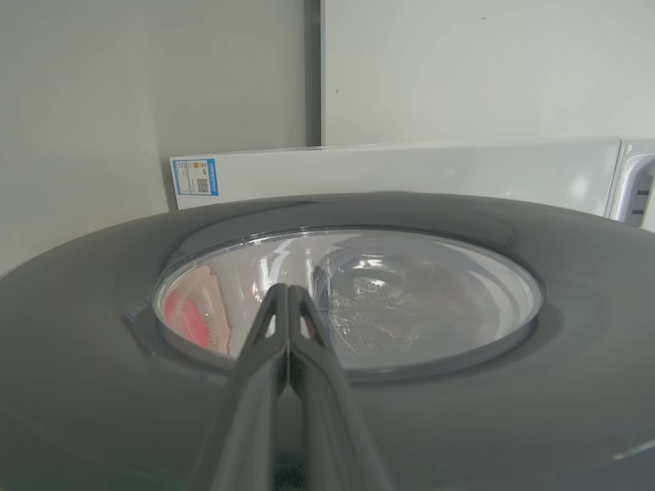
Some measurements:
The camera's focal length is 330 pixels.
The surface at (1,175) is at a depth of 0.389 m.
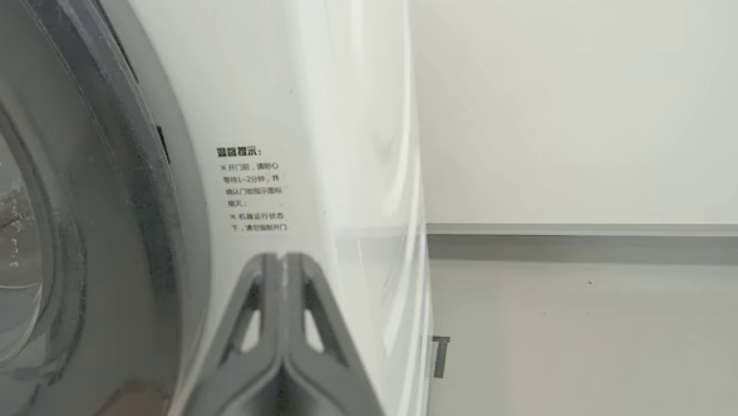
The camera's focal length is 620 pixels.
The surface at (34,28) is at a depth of 0.220 m.
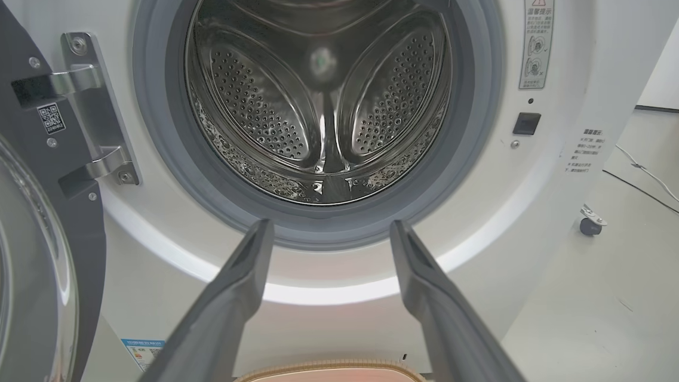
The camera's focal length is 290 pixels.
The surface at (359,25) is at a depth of 0.513 m.
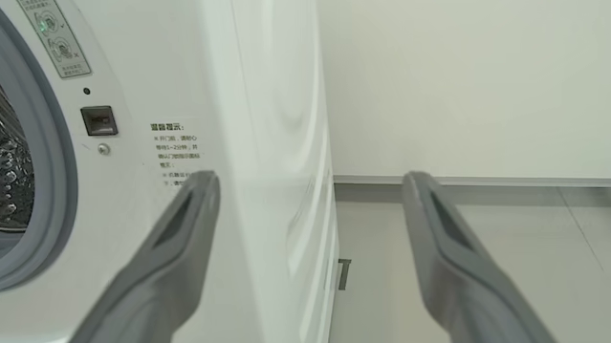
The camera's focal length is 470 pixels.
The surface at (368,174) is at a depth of 0.946 m.
